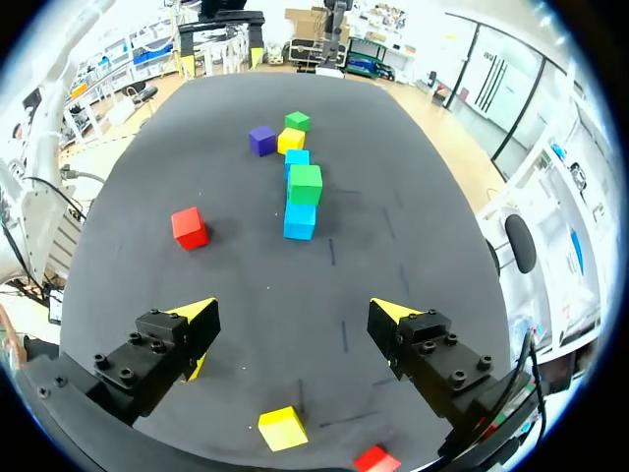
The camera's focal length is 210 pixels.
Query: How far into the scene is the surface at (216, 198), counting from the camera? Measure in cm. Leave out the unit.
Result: 24.3
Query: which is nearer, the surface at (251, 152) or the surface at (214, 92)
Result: surface at (251, 152)
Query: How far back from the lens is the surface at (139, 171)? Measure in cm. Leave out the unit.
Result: 25.7
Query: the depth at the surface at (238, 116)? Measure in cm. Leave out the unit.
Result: 35.0
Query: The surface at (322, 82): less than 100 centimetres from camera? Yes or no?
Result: Yes
